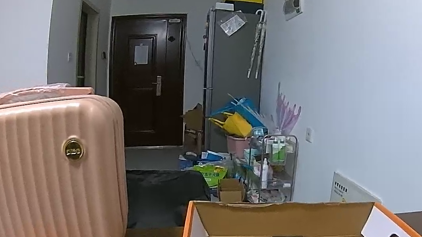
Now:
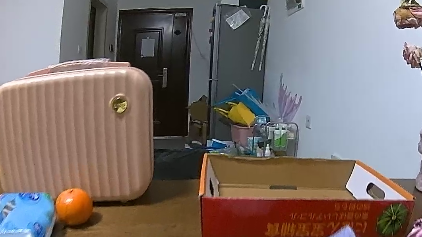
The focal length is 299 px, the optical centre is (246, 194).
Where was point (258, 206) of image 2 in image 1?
out of view
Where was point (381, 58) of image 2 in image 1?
[390, 67]
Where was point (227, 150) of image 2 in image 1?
[222, 163]
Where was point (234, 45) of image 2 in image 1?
[229, 52]
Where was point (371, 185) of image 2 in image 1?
[394, 236]
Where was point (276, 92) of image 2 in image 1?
[274, 102]
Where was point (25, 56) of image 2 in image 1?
[13, 65]
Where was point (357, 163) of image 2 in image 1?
[376, 205]
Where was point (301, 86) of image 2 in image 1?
[300, 95]
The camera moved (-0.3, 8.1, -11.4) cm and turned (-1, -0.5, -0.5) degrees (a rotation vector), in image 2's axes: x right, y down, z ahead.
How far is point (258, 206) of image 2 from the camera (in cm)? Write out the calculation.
In image 1: out of view, so can't triangulate
Depth ~ 38.6 cm
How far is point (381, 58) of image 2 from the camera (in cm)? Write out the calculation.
In image 1: (390, 67)
Lens distortion: too large to triangulate
Depth ~ 115.0 cm
